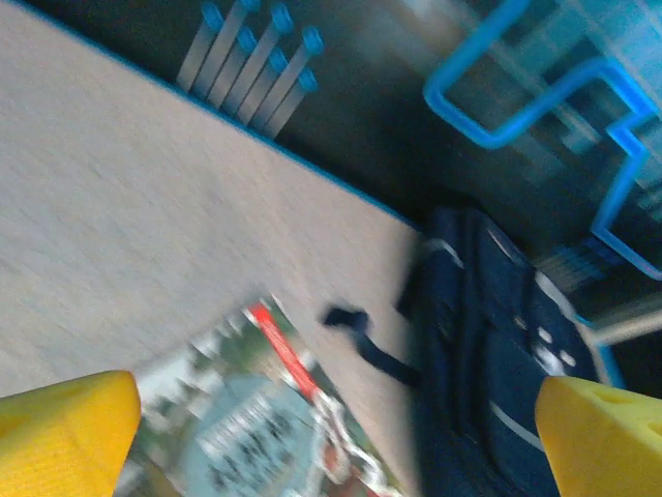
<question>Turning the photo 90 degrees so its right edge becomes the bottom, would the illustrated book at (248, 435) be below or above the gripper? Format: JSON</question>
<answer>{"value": "above"}</answer>
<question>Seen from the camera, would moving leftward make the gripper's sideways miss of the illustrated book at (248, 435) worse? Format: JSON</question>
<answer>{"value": "no"}</answer>
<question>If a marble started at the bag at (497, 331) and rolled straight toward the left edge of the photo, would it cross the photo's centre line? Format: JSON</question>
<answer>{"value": "yes"}</answer>
